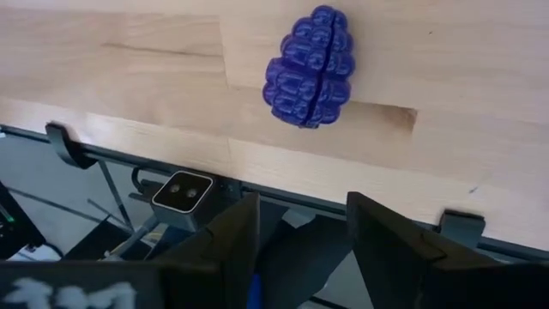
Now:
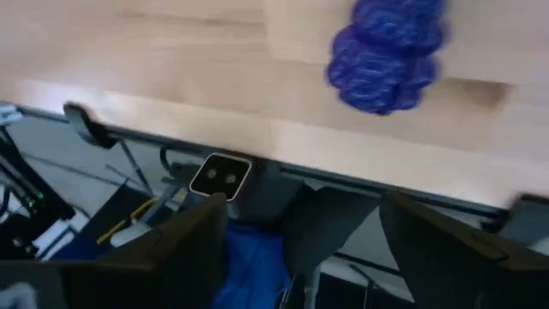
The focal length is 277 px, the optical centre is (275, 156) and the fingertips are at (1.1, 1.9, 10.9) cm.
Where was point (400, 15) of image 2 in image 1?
[308, 46]
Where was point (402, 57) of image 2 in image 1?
[315, 79]
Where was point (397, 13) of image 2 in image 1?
[307, 45]
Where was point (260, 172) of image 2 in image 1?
[223, 191]
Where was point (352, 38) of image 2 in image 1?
[279, 64]
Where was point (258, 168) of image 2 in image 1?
[221, 187]
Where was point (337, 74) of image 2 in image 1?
[270, 94]
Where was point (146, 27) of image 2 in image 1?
[123, 56]
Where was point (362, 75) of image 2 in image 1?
[285, 93]
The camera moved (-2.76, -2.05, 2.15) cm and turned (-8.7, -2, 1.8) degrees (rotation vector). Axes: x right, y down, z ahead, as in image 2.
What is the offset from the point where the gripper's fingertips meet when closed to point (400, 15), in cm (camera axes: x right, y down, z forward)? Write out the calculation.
In image 1: (308, 46)
Lens distortion: small
Without the rotation = (308, 46) rotated by (8.7, 2, -1.8) degrees = (316, -8)
Shift in x = 316 - 400 = -84 px
Pixels from centre = 316 - 275 = 41 px
Depth = (focal length * move right - pixels from centre * move ahead) / shift = (277 * (-2.76) - 41 * 2.15) / (-84) = (-764.52 - 88.15) / (-84) = -852.67 / (-84) = 10.2 cm
Right of the camera = (x - centre x) * depth / focal length = (400 - 275) * 10.2 / 277 = 4.6 cm
Down from the camera = (y - centre y) * depth / focal length = (15 - 156) * 10.2 / 277 = -5.2 cm
From the fingertips = (right, down, depth) - fingertips = (4.6, -5.2, 10.2) - (1.1, 1.9, 10.9) = (3.5, -7.1, -0.7) cm
Between the fingers? no
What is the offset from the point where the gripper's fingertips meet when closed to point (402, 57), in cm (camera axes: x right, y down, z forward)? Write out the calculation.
In image 1: (315, 79)
Lens distortion: small
Without the rotation = (315, 79) rotated by (8.7, 2, -1.8) degrees = (324, 29)
Shift in x = 324 - 402 = -78 px
Pixels from centre = 324 - 275 = 49 px
Depth = (focal length * move right - pixels from centre * move ahead) / shift = (277 * (-2.76) - 49 * 2.15) / (-78) = (-764.52 - 105.35) / (-78) = -869.87 / (-78) = 11.2 cm
Right of the camera = (x - centre x) * depth / focal length = (402 - 275) * 11.2 / 277 = 5.1 cm
Down from the camera = (y - centre y) * depth / focal length = (57 - 156) * 11.2 / 277 = -4.0 cm
From the fingertips = (right, down, depth) - fingertips = (5.1, -4.0, 11.2) - (1.1, 1.9, 10.9) = (4.0, -5.9, 0.3) cm
Between the fingers? no
